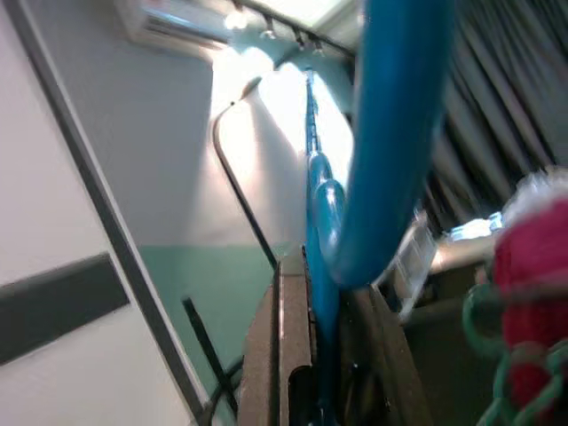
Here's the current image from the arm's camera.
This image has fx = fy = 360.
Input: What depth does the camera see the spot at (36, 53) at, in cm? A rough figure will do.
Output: 107 centimetres
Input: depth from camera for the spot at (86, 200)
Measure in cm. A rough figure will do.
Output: 98 centimetres
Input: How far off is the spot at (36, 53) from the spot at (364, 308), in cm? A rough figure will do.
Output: 132 centimetres
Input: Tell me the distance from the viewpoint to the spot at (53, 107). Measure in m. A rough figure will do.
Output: 1.03 metres
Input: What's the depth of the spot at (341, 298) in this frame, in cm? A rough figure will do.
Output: 7 centimetres
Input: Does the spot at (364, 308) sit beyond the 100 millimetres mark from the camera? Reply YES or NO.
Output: NO
